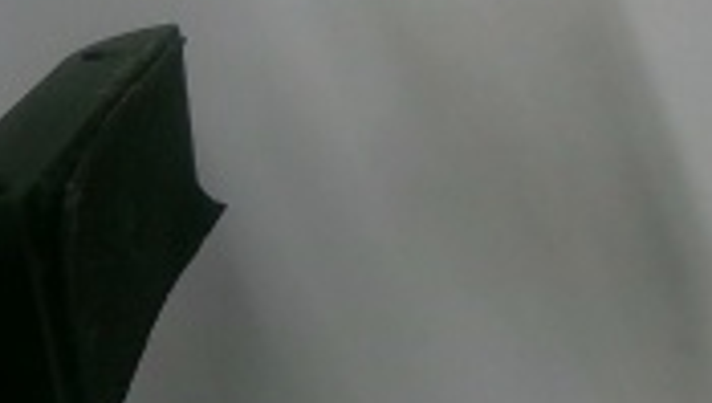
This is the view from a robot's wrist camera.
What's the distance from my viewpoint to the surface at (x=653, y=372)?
5.7 in.
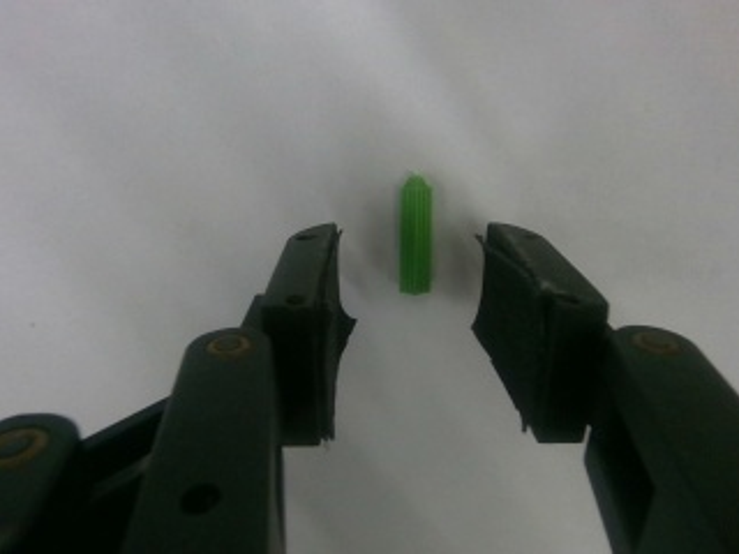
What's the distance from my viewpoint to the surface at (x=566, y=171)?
4.2 in.
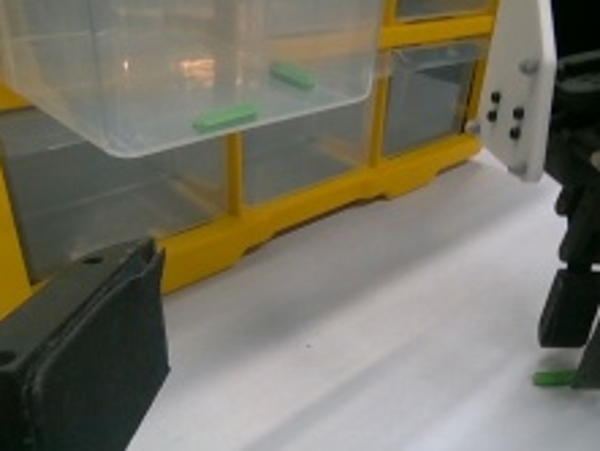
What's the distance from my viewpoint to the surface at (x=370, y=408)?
9.8 in.
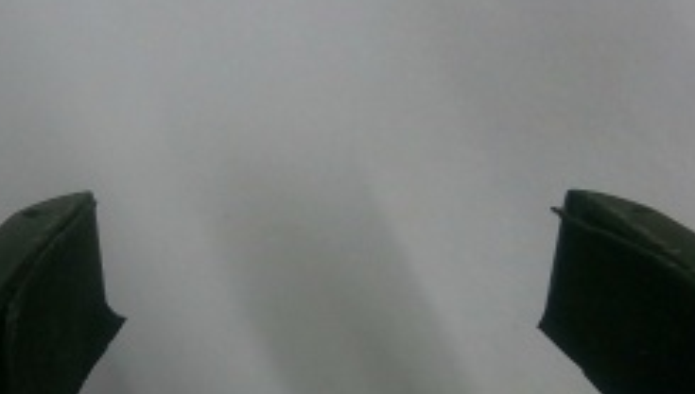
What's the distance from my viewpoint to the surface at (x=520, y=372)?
5.7 in.
